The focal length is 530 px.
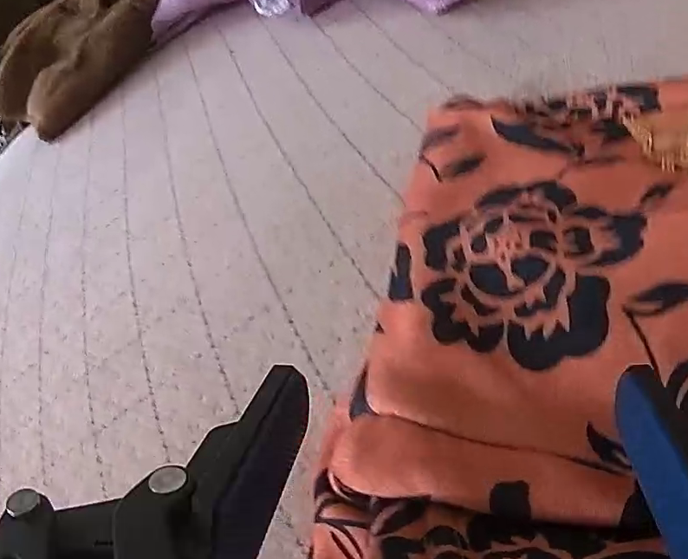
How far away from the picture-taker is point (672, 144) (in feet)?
0.661

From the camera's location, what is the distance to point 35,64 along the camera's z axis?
460 mm

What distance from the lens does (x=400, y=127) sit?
277mm

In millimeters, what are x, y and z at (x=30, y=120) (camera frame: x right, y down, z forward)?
(-332, -150, 463)

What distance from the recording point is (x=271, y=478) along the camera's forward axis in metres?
0.094

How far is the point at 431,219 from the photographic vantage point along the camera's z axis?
182 millimetres

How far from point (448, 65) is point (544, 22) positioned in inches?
3.44

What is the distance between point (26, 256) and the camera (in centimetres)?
32.6

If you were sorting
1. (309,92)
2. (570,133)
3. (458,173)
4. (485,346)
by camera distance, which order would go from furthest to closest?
(309,92)
(570,133)
(458,173)
(485,346)

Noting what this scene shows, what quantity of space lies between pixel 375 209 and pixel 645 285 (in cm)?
13.1

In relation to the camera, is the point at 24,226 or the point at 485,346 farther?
the point at 24,226

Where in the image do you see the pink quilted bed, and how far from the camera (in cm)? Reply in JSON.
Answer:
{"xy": [132, 246], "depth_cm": 28.5}

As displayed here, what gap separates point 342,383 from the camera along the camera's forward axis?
0.619 feet

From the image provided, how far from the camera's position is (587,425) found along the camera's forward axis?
0.434ft

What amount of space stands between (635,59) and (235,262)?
0.257 meters

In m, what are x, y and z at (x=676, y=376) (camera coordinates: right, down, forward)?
(0.090, 0.029, 0.125)

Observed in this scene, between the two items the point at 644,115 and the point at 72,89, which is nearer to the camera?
the point at 644,115

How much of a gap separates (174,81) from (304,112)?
0.550 feet
